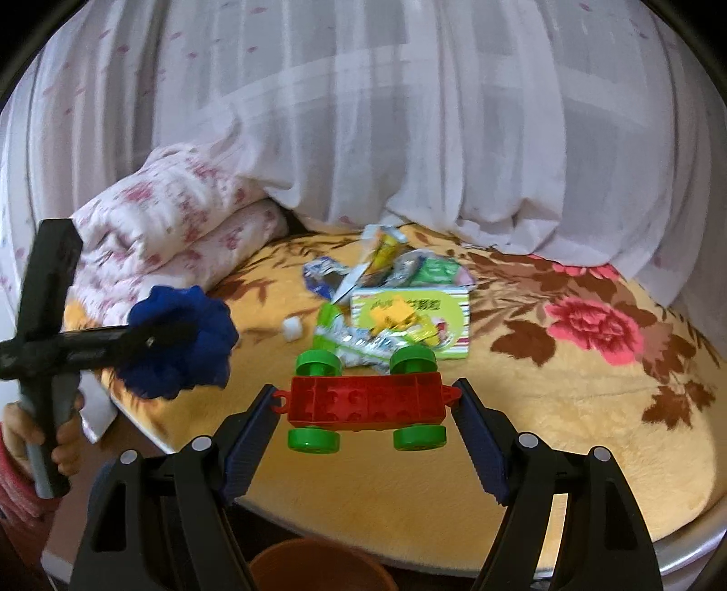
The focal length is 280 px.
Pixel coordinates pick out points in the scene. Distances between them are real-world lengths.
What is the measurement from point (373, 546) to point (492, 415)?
6.87 inches

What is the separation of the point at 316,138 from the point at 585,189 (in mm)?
636

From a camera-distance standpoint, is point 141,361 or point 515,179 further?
point 515,179

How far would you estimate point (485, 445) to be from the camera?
0.244ft

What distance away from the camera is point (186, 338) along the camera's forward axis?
0.546 ft

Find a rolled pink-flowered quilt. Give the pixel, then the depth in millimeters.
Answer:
(172, 222), 390 millimeters

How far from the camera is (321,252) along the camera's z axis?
647 mm

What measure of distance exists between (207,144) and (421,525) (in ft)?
2.419

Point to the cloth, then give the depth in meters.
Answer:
(211, 343), 0.180 meters

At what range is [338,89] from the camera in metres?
0.490

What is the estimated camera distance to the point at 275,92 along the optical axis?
0.480 metres

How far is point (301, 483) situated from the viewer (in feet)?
0.646

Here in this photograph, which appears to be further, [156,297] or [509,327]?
[509,327]

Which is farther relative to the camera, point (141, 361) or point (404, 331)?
point (404, 331)

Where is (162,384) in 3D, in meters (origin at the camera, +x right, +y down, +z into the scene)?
(-0.150, 0.051, 0.160)

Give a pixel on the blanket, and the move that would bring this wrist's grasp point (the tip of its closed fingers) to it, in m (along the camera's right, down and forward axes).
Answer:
(545,432), offset (0.168, 0.074, 0.079)

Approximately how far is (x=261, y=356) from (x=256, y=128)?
543 mm

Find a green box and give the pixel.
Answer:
[452,308]

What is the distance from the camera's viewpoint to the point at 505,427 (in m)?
0.077

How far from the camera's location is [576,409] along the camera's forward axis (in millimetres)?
222

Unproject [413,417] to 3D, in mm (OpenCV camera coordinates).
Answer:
(17, 36, 95)
